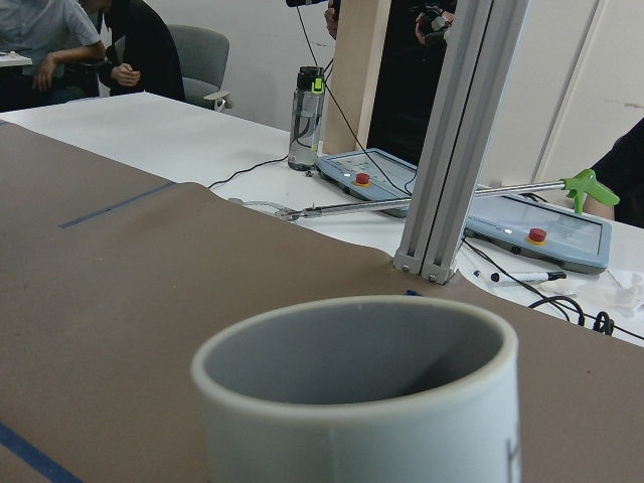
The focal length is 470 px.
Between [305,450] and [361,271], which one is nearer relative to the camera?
[305,450]

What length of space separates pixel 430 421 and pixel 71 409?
1.106 ft

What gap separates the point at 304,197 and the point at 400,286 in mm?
489

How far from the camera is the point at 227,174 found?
3.411ft

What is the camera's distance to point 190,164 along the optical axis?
106.7cm

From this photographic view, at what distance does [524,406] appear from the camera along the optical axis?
39.7cm

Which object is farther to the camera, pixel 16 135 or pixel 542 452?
pixel 16 135

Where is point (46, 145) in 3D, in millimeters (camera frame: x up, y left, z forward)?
(160, 467, 785)

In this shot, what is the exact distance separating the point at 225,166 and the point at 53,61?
1.60m

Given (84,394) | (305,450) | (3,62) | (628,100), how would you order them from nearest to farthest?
(305,450) < (84,394) < (3,62) < (628,100)

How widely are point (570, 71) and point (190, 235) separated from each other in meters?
2.06

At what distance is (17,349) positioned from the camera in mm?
383

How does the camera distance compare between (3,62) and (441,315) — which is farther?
(3,62)

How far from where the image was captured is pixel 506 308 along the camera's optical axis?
520mm

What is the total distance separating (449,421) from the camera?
3.39 inches

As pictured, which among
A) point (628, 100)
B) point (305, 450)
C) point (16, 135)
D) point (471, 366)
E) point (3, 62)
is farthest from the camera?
point (628, 100)

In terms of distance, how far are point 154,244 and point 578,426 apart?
0.47 meters

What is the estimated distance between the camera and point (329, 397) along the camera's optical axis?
6.18 inches

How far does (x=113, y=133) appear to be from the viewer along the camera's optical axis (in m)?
1.19

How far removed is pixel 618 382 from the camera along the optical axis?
438mm

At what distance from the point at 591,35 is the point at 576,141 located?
17.70 inches

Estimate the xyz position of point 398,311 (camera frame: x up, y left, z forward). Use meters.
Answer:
(-0.024, -0.025, 0.156)

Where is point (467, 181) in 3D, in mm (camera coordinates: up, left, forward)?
(60, -147, 476)
